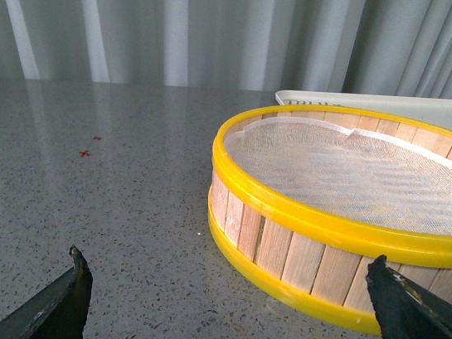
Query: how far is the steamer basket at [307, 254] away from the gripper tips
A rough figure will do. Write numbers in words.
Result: Nine centimetres.
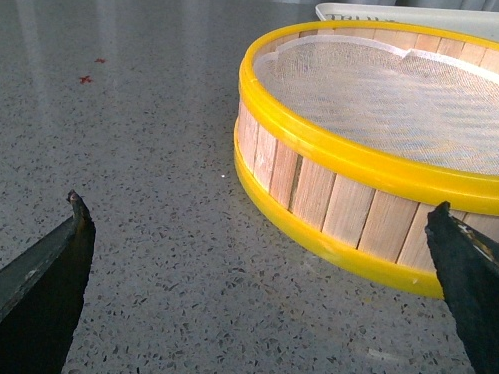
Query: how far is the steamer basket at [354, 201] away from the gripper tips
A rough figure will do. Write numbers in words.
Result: Nine centimetres.
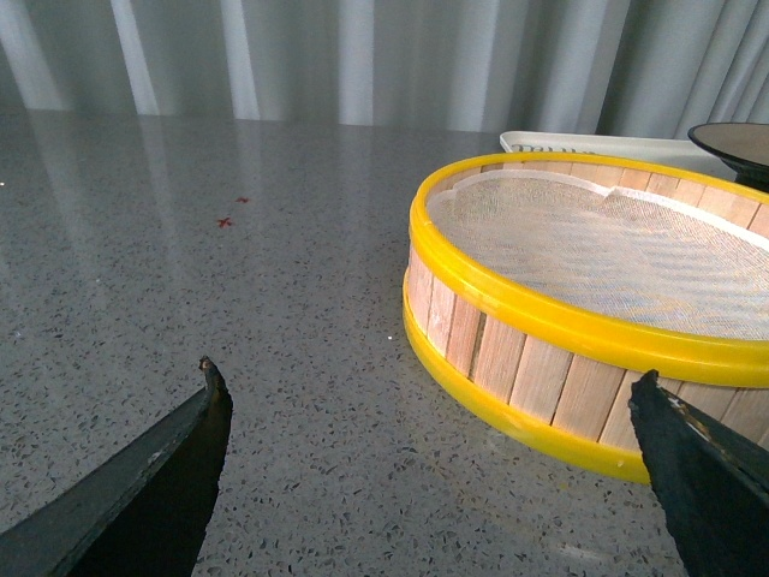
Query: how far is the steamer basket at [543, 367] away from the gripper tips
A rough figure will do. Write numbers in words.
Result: Nine centimetres.
